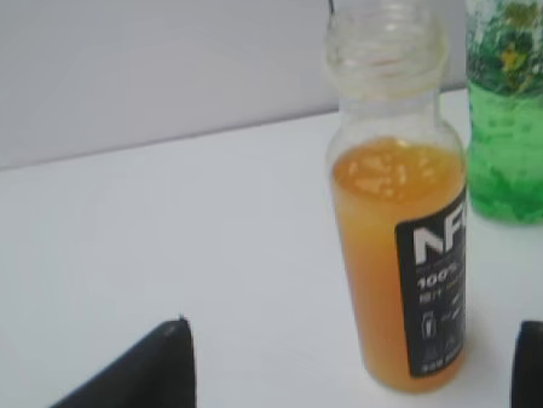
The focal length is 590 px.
[INFO] depth to the NFC orange juice at [399, 190]: 8 in
[INFO] the NFC orange juice at [399, 190] physical width: 2 in
